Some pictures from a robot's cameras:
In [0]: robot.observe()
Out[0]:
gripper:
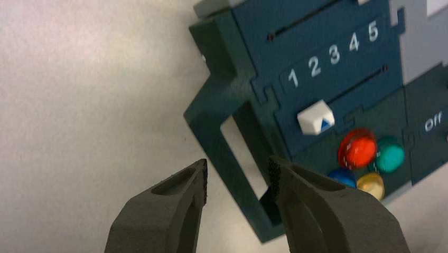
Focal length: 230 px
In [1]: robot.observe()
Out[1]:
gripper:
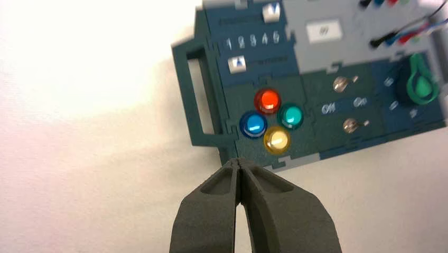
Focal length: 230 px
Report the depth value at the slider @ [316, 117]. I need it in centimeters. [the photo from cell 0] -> 13.4
